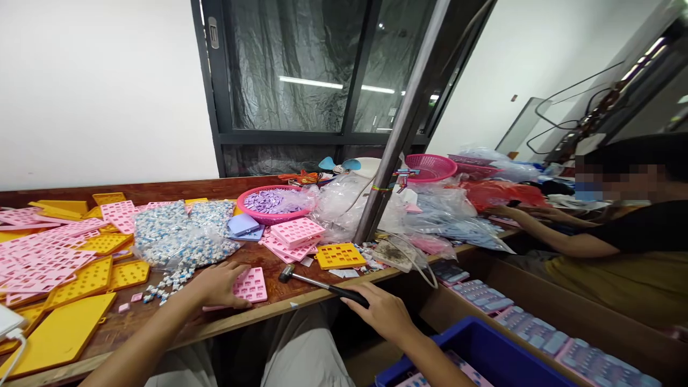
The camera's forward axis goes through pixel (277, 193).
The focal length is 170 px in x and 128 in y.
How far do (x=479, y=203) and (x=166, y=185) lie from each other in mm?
1712

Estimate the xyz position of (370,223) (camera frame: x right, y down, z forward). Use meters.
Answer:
(0.298, 0.126, 0.546)

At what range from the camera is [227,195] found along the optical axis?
92.7 cm

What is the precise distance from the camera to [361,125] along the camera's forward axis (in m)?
1.21

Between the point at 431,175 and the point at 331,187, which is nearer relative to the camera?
the point at 331,187

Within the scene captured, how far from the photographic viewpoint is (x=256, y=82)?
855 mm

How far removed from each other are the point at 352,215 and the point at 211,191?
0.70 metres

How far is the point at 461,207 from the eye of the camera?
86.4cm

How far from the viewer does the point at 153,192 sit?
82.9cm

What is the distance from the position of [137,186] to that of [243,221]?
1.886 feet

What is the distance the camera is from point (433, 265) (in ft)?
2.32

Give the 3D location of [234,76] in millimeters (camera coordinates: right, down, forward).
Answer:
(-217, -777, 846)

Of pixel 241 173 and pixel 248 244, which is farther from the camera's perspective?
pixel 241 173

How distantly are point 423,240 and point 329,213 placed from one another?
0.35 m

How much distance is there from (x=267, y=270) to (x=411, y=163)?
1522 millimetres

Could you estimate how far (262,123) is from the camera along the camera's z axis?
94.7 cm

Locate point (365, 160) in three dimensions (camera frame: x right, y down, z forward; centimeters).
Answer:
(47.6, -24.3, 93.1)

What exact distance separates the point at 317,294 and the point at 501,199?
1.42 metres

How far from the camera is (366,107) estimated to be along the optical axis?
1144 millimetres

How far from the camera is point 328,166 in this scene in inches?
39.32

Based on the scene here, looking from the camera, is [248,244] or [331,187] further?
[331,187]

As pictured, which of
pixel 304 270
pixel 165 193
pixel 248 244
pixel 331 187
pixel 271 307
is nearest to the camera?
pixel 271 307

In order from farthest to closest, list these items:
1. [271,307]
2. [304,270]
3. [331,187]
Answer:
[331,187], [304,270], [271,307]
